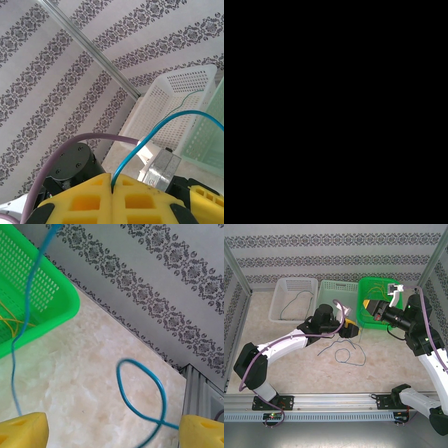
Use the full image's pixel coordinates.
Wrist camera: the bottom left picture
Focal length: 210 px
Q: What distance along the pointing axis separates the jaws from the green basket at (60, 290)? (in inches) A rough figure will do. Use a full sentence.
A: The forward offset of the green basket at (60, 290) from the gripper's fingertips along the approach axis is 13 in.
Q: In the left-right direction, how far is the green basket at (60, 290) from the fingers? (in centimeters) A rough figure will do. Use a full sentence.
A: I need to move sideways to line up with the green basket at (60, 290), and the move is 10 cm left.
